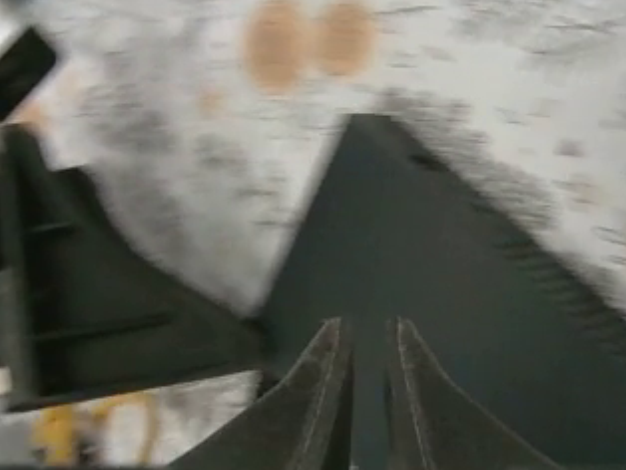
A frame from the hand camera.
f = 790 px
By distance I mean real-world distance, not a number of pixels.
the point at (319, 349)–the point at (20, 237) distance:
7.2 inches
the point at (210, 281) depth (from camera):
14.5 inches
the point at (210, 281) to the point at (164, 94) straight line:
3.7 inches
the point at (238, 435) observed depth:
3.6 inches
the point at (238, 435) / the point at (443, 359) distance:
1.6 inches
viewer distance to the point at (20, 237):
10.9 inches
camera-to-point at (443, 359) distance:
4.6 inches
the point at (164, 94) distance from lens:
15.2 inches
